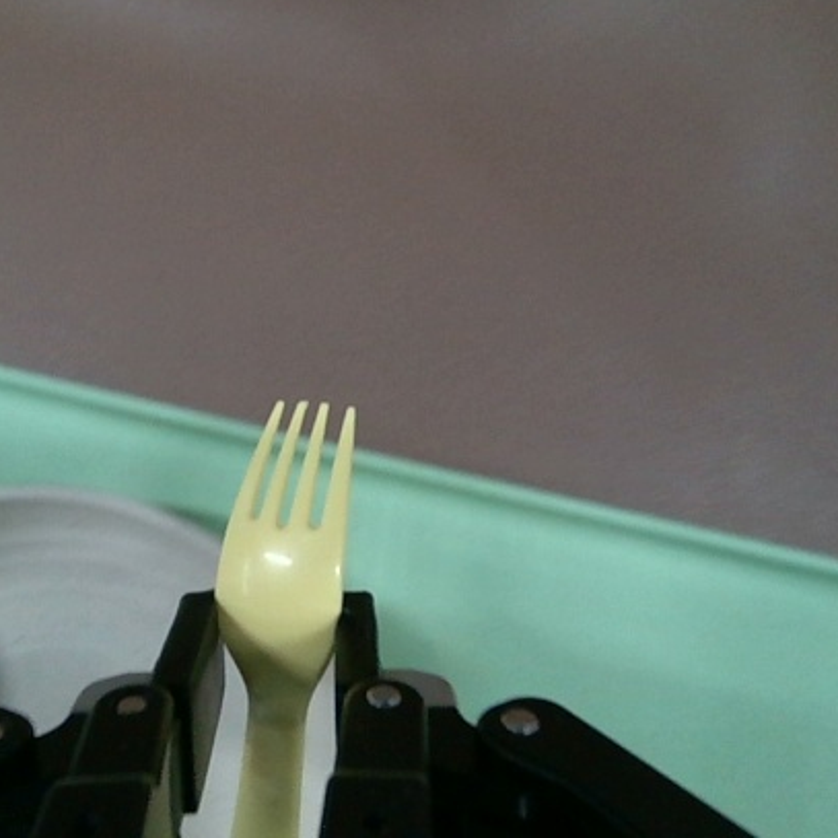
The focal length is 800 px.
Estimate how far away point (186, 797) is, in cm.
12.6
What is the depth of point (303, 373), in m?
0.227
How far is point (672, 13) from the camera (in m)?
0.236
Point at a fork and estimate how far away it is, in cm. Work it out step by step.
Position in the image: (285, 561)
Opposite edges: (218, 615), (335, 625)
Span in the image = √((335 - 218)² + (625 - 615)²) = 117 px
Actual span ≈ 2.2 cm
Depth = focal length × actual span / span in the image = 800 × 2.2 / 117 = 15.0 cm
